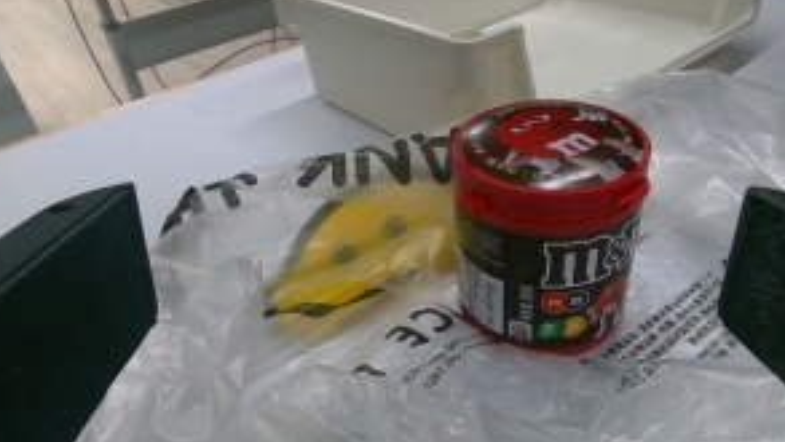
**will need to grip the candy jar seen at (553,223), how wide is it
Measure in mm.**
58

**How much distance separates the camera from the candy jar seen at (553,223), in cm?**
17.6

